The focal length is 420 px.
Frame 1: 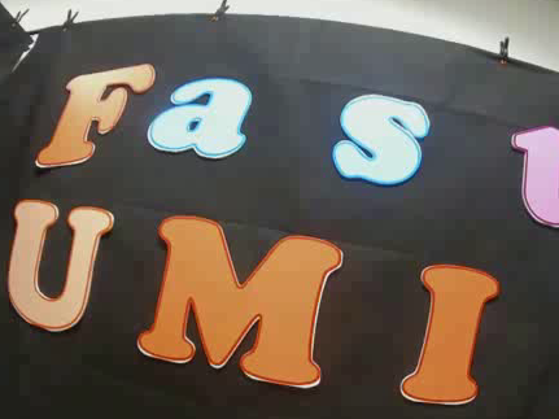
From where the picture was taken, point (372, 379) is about 69.6 cm away.
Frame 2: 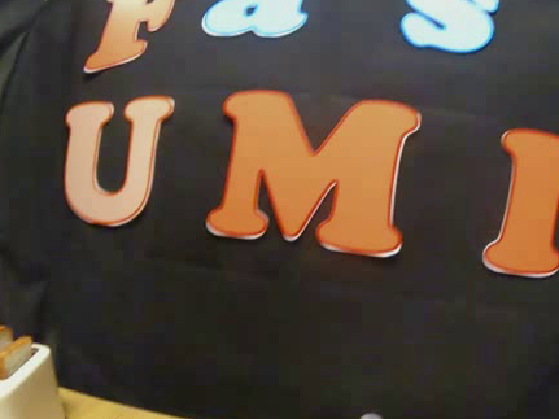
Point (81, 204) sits 89.8 cm from the camera.
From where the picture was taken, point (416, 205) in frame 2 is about 71.3 cm away.
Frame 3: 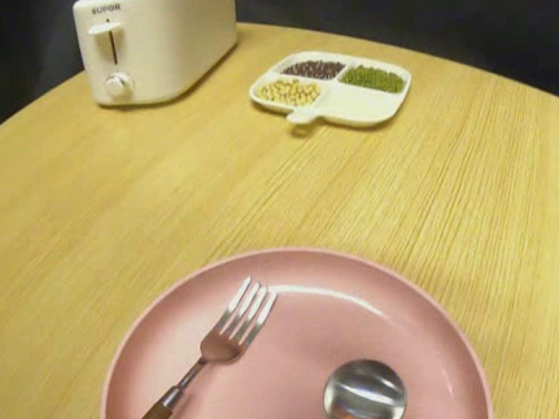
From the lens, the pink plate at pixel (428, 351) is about 22.3 cm away.
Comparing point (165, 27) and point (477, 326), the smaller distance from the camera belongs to point (477, 326).
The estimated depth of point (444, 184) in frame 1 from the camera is 80.2 cm.
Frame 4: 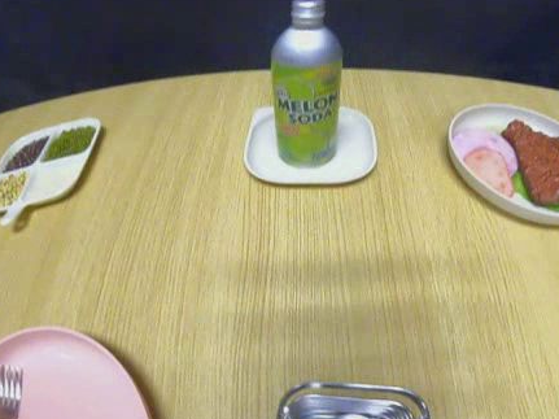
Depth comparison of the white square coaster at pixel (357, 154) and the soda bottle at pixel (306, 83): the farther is the white square coaster.
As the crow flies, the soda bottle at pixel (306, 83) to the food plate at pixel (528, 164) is 24.9 cm.
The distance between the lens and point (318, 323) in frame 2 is 75.5 cm.
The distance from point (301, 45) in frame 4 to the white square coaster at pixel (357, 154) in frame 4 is 16.7 cm.
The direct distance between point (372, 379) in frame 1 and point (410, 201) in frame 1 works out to 39.5 cm.
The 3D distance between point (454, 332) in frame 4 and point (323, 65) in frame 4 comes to 27.7 cm.
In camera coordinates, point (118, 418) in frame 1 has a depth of 72.7 cm.
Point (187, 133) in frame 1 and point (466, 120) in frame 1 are 59.5 cm apart.
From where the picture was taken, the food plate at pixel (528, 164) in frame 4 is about 39.5 cm away.
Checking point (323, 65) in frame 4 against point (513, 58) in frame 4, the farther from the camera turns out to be point (513, 58) in frame 4.
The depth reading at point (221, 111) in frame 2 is 81.0 cm.
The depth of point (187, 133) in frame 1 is 89.6 cm.
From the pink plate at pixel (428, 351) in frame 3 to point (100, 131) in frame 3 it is 42.4 cm.
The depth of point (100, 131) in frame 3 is 45.4 cm.
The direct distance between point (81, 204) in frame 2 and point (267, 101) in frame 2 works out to 48.2 cm.
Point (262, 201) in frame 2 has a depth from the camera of 78.8 cm.
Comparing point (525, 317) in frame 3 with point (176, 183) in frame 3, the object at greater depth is point (176, 183) in frame 3.
